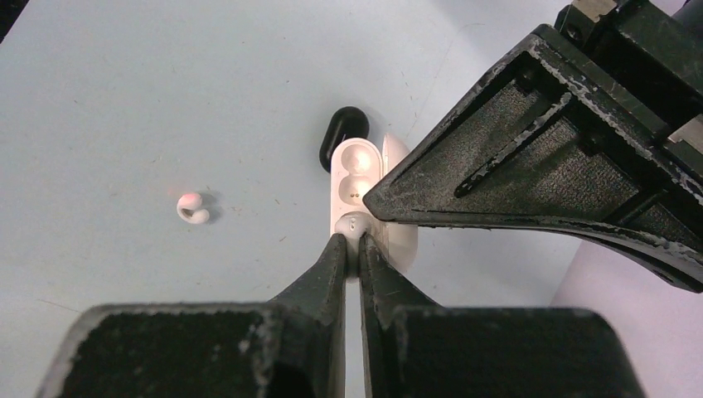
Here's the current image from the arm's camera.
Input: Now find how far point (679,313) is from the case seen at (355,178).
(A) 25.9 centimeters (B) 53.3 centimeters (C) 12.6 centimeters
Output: (B) 53.3 centimeters
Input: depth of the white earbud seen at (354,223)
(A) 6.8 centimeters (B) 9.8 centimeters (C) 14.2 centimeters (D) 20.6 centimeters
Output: (C) 14.2 centimeters
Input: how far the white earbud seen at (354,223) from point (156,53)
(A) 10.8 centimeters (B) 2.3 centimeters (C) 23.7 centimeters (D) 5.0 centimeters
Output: (C) 23.7 centimeters
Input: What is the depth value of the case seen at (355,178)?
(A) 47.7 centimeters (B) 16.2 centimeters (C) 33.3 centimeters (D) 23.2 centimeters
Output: (B) 16.2 centimeters
